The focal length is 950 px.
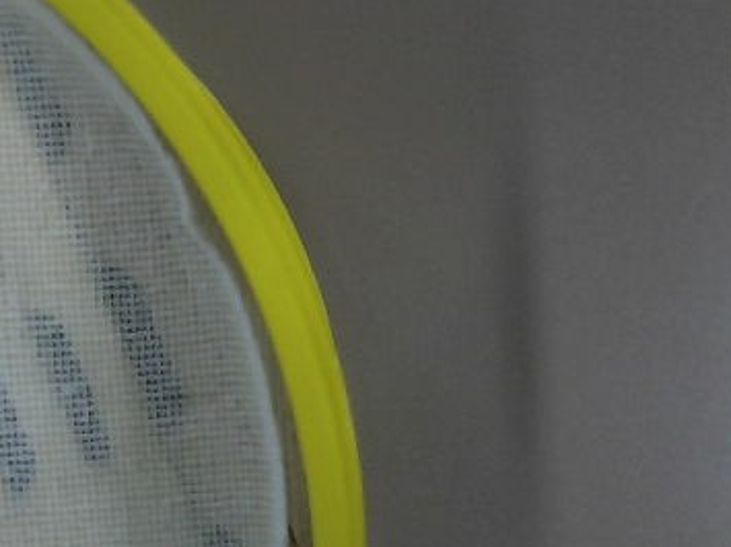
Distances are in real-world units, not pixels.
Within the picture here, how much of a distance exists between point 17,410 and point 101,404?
0.60 inches

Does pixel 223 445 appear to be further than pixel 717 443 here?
No

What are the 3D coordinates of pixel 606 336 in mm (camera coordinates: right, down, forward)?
(48, 12, 192)

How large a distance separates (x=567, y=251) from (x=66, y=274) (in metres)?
0.095

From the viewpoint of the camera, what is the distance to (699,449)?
19.6cm

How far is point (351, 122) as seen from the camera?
18.3cm

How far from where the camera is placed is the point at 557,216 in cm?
18.9

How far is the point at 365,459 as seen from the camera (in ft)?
0.618

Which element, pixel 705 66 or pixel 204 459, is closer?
pixel 204 459

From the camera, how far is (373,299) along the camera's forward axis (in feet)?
0.610

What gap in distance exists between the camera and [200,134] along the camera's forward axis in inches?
4.91

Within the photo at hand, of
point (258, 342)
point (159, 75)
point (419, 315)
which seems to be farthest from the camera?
point (419, 315)

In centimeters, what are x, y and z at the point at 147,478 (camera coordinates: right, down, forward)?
(-3.8, 3.6, 16.4)

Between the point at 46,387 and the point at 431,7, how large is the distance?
0.329ft

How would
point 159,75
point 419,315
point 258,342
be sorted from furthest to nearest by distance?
1. point 419,315
2. point 258,342
3. point 159,75

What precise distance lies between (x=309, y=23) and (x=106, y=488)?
0.307 ft

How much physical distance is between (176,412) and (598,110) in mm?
99

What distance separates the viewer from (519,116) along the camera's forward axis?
0.186m

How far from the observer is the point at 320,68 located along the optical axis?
0.181 meters

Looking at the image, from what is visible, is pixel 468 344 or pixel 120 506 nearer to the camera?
pixel 120 506

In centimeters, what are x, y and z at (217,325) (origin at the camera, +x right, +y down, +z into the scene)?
(-2.4, 0.9, 15.5)

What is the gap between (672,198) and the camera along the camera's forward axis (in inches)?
7.50
